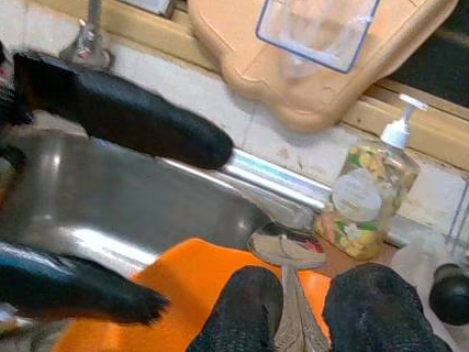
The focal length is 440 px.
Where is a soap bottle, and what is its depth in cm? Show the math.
Location: (372, 185)
Endpoints: (340, 248), (415, 99)
Span in pixels = √((415 − 340)² + (248 − 99)²) = 167 px
True span ≈ 17.7 cm
Depth = focal length × true span / span in pixels = 440 × 17.7 / 167 = 46.6 cm
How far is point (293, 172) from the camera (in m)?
0.62
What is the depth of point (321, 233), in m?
0.53
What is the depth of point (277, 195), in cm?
59.5
